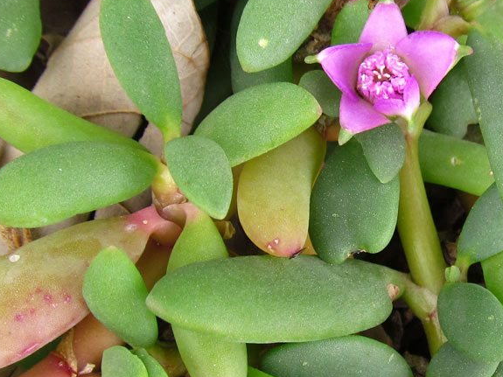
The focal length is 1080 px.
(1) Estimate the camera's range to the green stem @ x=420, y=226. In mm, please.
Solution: 141 mm
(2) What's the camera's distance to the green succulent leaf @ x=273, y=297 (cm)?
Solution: 13 cm
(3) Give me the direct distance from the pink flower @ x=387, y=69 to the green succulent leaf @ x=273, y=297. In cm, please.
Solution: 3 cm
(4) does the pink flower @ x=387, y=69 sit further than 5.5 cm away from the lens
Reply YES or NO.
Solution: YES
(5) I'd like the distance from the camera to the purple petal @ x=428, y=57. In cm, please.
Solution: 13 cm
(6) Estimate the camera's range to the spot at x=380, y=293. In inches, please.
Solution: 5 in
